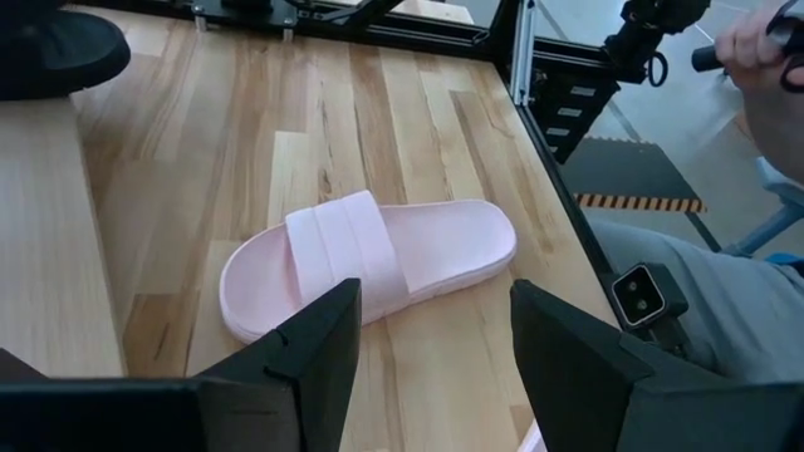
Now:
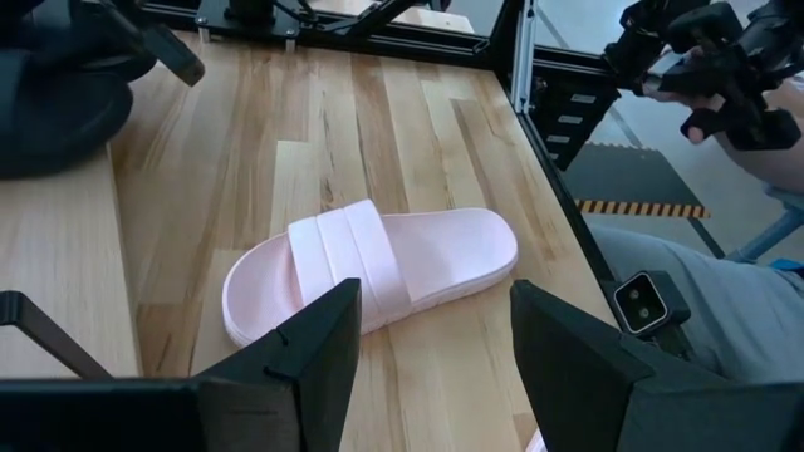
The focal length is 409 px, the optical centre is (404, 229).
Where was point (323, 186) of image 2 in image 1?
[321, 177]
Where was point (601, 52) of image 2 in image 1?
[601, 44]
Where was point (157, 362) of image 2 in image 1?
[155, 351]
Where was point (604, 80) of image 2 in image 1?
[604, 73]
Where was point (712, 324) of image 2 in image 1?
[709, 317]
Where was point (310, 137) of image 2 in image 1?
[308, 128]
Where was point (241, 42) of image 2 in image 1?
[238, 31]
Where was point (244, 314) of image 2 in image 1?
[241, 304]
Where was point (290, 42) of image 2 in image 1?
[288, 31]
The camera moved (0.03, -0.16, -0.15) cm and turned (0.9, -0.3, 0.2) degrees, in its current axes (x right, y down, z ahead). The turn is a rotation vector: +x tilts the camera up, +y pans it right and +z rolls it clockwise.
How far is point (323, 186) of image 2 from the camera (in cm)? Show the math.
Match in image 1: (321, 177)
Lens distortion: small
Without the rotation = (321, 177) rotated by (-0.9, 0.3, -0.2) degrees = (323, 184)
Shift in y = 184 - 186 = -2 px, too small to triangulate
Depth ≈ 41.0 cm
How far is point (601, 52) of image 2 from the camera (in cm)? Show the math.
Match in image 1: (601, 44)
Lens distortion: small
Without the rotation = (601, 44) rotated by (-0.9, 0.3, -0.2) degrees = (602, 51)
Shift in x = 602 - 601 = 1 px, too small to triangulate
Depth ≈ 72.5 cm
